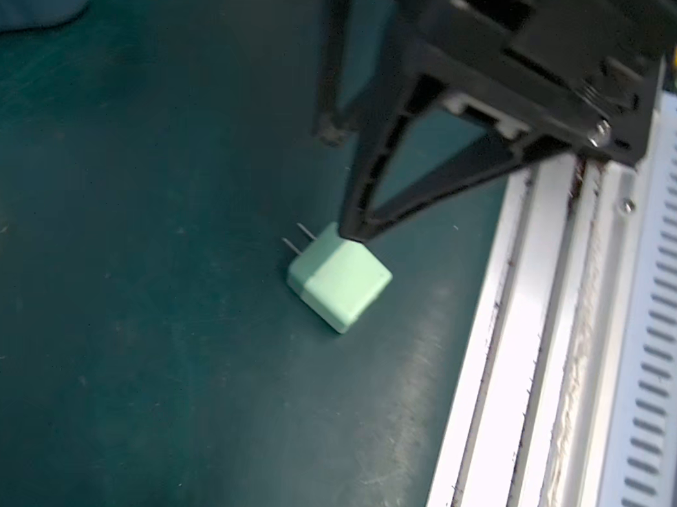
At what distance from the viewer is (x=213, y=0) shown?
0.324 metres

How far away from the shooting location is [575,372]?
0.875 ft

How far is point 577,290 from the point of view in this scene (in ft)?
0.942

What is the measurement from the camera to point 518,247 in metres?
0.294

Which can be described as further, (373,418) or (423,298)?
(423,298)

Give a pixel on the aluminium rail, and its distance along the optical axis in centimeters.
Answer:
[544,370], 26.5 centimeters

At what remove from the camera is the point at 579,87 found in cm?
12.3

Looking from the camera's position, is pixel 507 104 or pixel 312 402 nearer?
pixel 507 104

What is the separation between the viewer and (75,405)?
0.212 metres

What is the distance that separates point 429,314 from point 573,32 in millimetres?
172

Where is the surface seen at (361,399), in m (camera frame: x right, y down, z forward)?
(0.012, 0.078, 0.241)

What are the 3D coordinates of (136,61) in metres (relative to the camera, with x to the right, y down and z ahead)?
(-0.138, -0.120, 0.296)

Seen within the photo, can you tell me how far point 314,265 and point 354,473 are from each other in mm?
108

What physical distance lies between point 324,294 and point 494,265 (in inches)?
4.58

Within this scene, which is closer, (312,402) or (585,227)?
(312,402)

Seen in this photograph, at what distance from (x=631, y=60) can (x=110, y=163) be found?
0.847 feet

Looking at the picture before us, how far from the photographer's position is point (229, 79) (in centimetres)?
30.2

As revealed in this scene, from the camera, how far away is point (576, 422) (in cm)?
25.6
